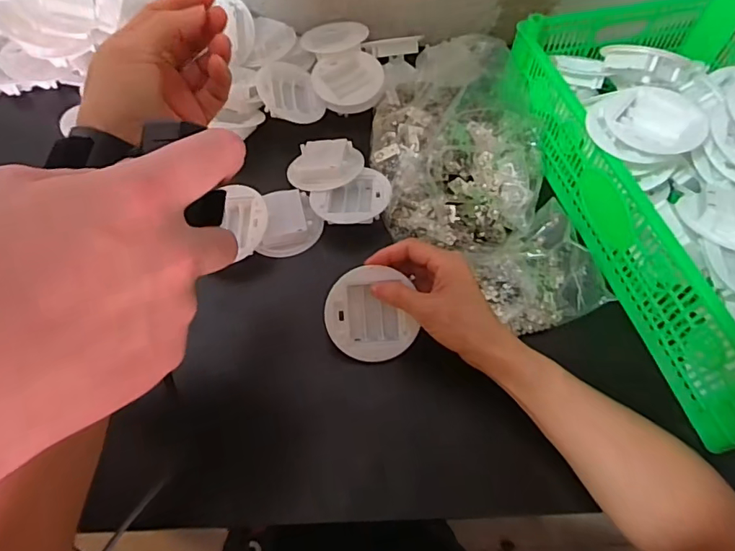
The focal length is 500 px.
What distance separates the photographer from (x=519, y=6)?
66.1cm

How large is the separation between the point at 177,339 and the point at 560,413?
307mm

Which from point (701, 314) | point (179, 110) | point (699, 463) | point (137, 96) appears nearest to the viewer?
point (137, 96)

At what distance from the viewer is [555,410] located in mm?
391

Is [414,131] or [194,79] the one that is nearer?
[194,79]

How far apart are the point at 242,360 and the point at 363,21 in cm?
46.9

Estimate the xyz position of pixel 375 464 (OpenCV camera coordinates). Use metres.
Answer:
(0.006, 0.161, 0.424)

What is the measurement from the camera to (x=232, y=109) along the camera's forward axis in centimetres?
59.2

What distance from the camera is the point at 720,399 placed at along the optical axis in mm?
409

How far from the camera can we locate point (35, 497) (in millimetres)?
262

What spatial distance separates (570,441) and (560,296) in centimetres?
15.2

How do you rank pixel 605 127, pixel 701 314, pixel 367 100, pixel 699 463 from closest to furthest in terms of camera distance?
pixel 699 463 < pixel 701 314 < pixel 605 127 < pixel 367 100

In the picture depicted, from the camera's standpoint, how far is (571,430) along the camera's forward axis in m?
0.387

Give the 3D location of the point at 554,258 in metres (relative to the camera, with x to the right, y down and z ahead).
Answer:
(0.191, -0.018, 0.513)

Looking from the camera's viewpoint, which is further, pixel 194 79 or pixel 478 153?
pixel 478 153

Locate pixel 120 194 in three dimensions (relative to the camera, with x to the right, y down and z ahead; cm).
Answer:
(-9.0, -3.0, 17.9)

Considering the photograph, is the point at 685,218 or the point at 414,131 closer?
the point at 685,218

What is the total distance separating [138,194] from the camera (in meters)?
0.184

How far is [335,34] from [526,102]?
0.260 meters

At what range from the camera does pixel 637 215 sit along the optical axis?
0.459m

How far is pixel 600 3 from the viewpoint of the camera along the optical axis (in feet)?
2.160

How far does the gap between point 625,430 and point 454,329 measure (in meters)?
0.145

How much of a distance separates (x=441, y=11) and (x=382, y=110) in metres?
0.178
